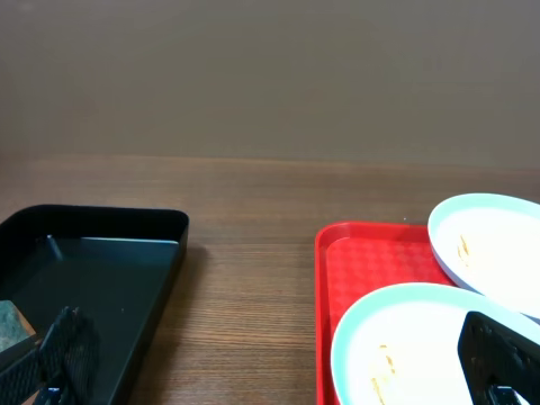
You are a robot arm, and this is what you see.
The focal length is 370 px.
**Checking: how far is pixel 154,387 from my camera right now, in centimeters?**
26.2

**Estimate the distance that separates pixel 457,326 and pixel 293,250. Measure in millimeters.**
175

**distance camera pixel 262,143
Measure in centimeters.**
60.3

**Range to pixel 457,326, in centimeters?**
30.7

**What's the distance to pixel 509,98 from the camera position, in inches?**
21.7

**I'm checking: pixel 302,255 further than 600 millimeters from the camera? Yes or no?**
no

